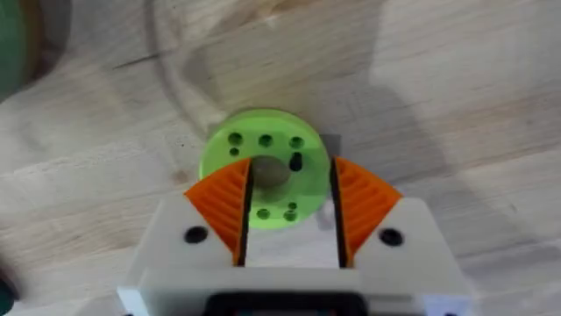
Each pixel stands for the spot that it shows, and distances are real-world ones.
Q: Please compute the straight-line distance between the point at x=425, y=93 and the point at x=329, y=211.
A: Approx. 0.110m.
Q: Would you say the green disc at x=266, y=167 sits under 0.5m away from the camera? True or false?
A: True.
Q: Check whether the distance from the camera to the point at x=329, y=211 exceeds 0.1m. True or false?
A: True.
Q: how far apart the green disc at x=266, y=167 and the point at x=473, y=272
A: Approx. 0.207m.
